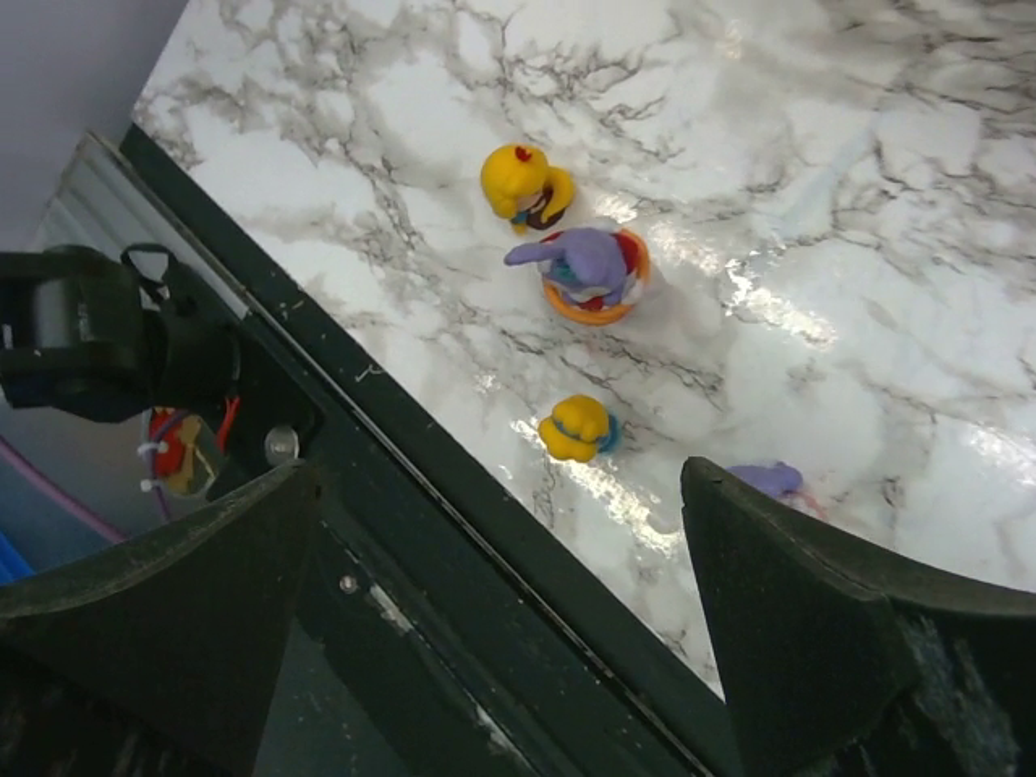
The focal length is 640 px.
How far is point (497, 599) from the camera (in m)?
0.351
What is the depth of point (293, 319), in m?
0.438
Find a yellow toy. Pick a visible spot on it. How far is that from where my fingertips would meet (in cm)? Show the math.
Where the fingertips would meet: at (496, 476), depth ≈ 14.9 cm
Yellow toy: at (530, 193), depth ≈ 31.1 cm
Ahead = object depth - fingertip depth = 31.1 - 14.9 = 16.2 cm
Right of the fingertips ≈ 1.0 cm
Down from the fingertips ≈ -11.7 cm
Total distance = √(ahead² + right² + down²) = √(16.2² + 1.0² + (-11.7)²) = 20.0 cm
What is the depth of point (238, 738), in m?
0.108
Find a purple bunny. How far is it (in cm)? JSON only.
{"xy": [585, 263], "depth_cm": 25.9}
